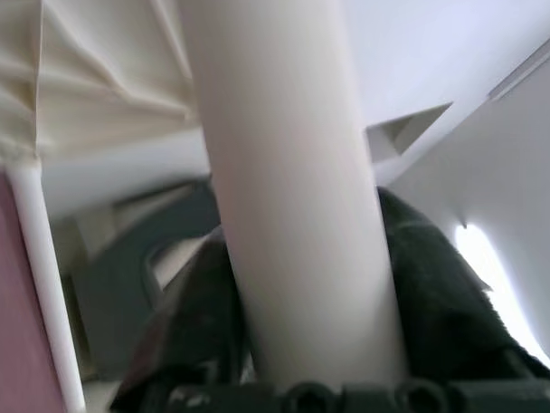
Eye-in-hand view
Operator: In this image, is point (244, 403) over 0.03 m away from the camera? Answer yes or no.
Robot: Yes
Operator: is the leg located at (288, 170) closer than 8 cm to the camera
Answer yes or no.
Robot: Yes
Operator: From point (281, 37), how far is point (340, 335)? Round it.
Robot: Around 5 cm
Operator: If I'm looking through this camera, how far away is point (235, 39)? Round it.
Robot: Around 6 cm
